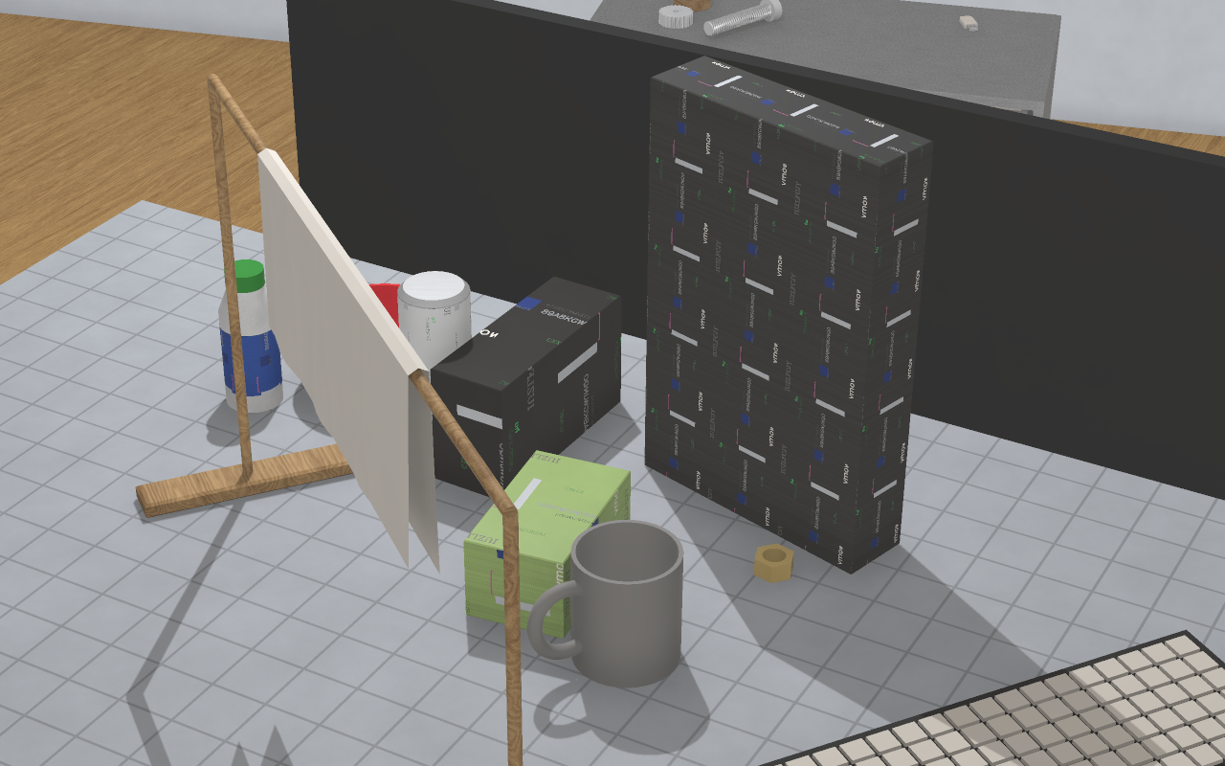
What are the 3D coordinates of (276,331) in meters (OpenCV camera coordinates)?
(-0.213, -0.032, 1.447)

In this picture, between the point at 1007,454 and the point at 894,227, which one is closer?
the point at 894,227

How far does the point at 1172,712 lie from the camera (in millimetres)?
1433

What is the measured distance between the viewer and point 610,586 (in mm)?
1439

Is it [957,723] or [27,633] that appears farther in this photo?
[27,633]

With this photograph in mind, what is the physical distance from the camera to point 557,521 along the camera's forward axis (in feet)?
5.03

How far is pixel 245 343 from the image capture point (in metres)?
1.74

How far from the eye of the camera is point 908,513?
1653mm

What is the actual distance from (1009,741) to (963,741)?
0.093ft

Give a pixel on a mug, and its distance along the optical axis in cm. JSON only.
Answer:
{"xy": [619, 614], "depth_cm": 144.8}

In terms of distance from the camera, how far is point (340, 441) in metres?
1.34

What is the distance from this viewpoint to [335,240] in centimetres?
130.4

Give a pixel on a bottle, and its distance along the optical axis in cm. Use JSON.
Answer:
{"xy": [253, 340], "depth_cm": 173.6}

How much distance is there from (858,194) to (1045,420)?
0.63m

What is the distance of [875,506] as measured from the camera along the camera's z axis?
157.6 cm

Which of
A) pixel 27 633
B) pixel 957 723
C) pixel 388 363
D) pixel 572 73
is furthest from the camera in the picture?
pixel 572 73

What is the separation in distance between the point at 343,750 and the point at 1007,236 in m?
0.81

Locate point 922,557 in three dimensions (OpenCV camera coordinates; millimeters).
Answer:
(218, 123, 1606)

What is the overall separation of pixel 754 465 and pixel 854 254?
0.21 metres
